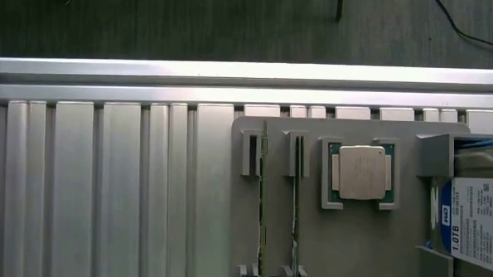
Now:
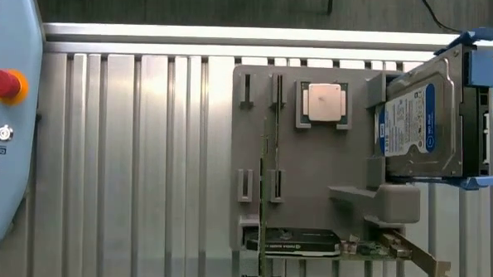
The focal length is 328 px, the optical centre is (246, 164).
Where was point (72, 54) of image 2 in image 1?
[6, 101]
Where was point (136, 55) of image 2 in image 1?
[96, 103]
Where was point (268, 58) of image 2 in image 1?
[282, 105]
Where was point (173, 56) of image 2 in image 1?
[148, 104]
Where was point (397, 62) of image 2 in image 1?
[458, 110]
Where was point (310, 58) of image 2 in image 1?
[339, 105]
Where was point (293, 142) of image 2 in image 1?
[317, 225]
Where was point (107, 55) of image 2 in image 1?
[55, 102]
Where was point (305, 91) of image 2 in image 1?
[334, 156]
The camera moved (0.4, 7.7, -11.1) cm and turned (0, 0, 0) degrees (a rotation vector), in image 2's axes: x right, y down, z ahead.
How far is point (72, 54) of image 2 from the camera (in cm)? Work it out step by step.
In image 1: (6, 101)
Lens distortion: small
Corrected for the turn = (6, 101) rotated by (0, 0, 0) degrees = (6, 101)
Disparity in x = 6 - 72 = -66 px
Pixels from centre = 6 - 246 = -240 px
Depth = (focal length × move right - pixels from centre × move ahead) / disparity = (328 × 0.4 - (-240) × (-11.1)) / (-66) = (131.2 - 2664) / (-66) = -2532.8 / (-66) = 38.4 cm
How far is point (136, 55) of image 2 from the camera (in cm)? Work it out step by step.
In image 1: (96, 103)
Lens distortion: small
Corrected for the turn = (96, 103) rotated by (0, 0, 0) degrees = (96, 103)
Disparity in y = 103 - 55 = 48 px
Pixels from centre = 103 - 164 = -61 px
Depth = (focal length × move down - pixels from centre × move ahead) / disparity = (328 × 7.7 - (-61) × (-11.1)) / 48 = (2525.6 - 677.1) / 48 = 1848.5 / 48 = 38.5 cm
